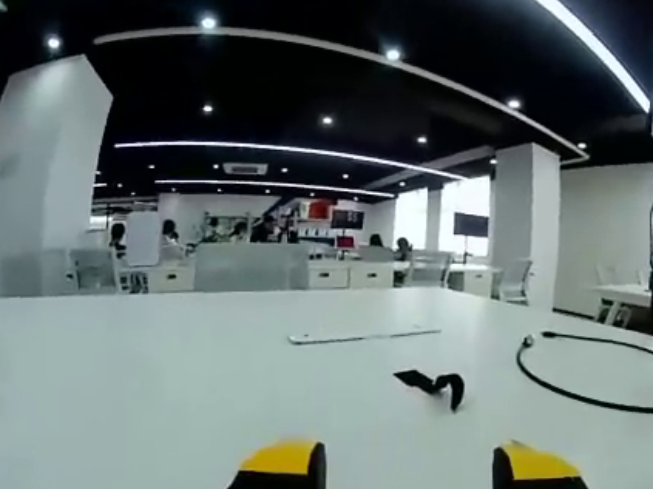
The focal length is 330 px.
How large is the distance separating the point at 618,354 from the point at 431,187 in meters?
6.280

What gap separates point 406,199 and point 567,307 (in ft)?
12.008

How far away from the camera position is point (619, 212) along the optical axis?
3.397 m

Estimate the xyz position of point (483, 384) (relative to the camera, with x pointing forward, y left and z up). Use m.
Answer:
(0.328, -0.184, -0.167)

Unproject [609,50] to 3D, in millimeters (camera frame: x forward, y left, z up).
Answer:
(1340, -1840, 1544)

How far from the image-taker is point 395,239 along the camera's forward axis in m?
6.184

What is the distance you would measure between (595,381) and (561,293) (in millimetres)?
5371

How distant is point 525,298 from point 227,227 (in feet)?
18.032

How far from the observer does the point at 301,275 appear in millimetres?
1203

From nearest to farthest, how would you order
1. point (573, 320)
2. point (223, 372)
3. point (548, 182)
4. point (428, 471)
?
point (428, 471) → point (223, 372) → point (573, 320) → point (548, 182)

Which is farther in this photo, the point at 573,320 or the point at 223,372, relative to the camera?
the point at 573,320

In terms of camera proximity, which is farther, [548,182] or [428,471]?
[548,182]

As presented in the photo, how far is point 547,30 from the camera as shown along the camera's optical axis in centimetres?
179.5

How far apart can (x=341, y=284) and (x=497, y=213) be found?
3161mm

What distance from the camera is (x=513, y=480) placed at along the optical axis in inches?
2.34

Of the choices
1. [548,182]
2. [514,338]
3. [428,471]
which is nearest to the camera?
[428,471]

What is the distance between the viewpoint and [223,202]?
6.442 meters

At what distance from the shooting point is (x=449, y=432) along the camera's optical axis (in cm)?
23.3

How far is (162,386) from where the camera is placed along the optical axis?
1.050 feet

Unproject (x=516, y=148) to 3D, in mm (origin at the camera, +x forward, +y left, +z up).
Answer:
(4118, -2729, 1541)

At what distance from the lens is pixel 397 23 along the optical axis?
2271mm

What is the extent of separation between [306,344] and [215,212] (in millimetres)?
6391

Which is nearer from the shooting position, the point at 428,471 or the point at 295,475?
the point at 295,475
